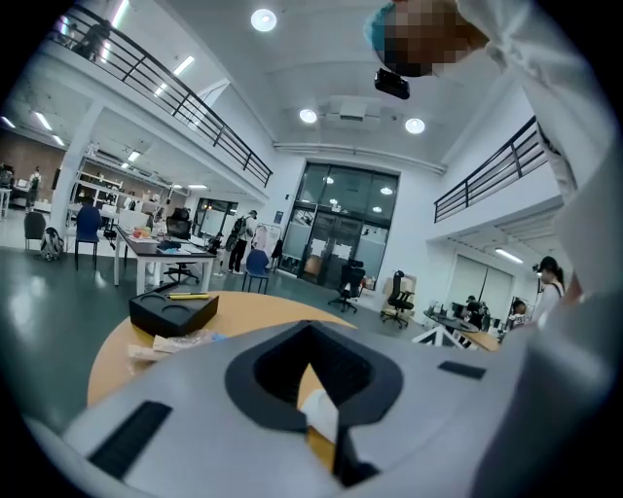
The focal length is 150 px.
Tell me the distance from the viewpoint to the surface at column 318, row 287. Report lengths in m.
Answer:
4.43m
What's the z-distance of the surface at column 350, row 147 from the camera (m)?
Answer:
3.95m
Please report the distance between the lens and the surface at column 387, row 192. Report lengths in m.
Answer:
4.29m
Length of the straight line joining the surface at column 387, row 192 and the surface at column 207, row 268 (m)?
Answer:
5.07m
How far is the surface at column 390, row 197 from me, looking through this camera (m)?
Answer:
4.26m
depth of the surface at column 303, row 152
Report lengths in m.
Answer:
4.53m
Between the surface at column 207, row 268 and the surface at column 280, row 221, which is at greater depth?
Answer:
the surface at column 280, row 221
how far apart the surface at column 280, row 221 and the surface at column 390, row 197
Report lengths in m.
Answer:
3.66m
